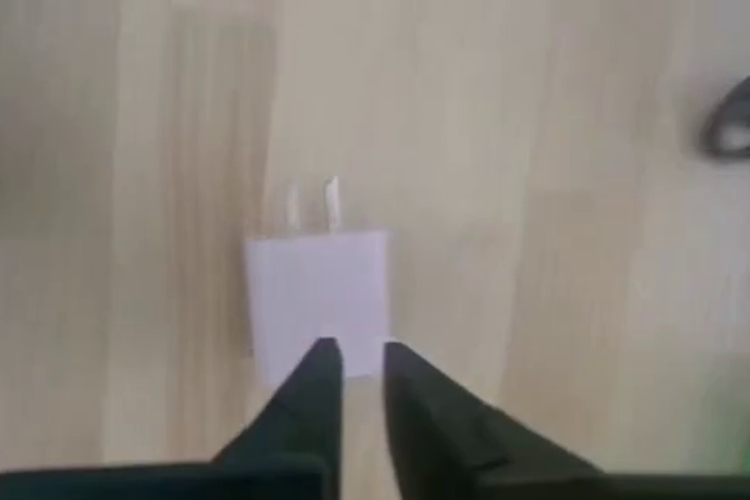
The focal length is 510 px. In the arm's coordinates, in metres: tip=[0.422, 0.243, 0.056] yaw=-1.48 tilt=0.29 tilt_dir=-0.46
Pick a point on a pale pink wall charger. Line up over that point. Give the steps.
Pale pink wall charger: pixel (315, 273)
Where the gripper would land: (325, 314)
Gap right in the image ≈ -0.003 m
Gap up in the image ≈ 0.014 m
Image right, in the arm's axes = (cos(yaw), sin(yaw)) = (cos(-1.48), sin(-1.48)) = (0.091, -0.996)
Image up, in the arm's axes = (-sin(yaw), cos(yaw)) = (0.996, 0.091)
Move = gap right · image right + gap up · image up = -0.003 · (0.091, -0.996) + 0.014 · (0.996, 0.091) = (0.014, 0.004) m
New position = tip + move = (0.422, 0.243) + (0.014, 0.004) = (0.436, 0.247) m
Length of the move = √(0.014² + 0.004²) = 0.015 m
Lined up before the move (within 0.02 m)? 0.015 < 0.02, so yes
